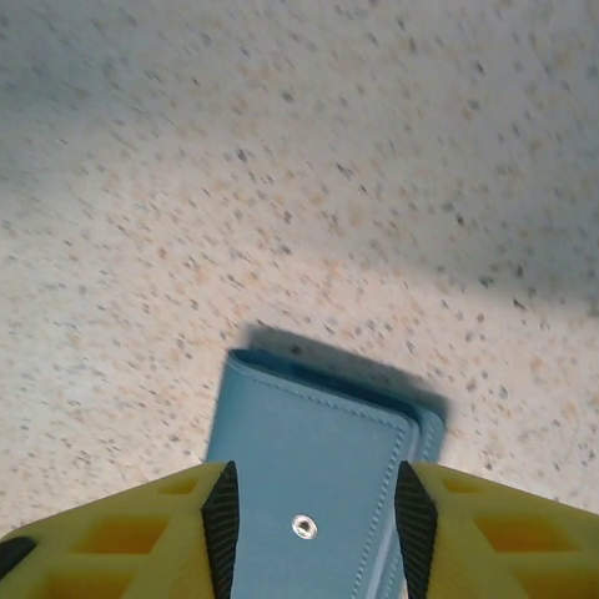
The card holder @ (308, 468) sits 7.8 cm from the gripper's fingertips.
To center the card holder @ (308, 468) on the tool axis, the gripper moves 0.2 cm to the left and 5.3 cm down.
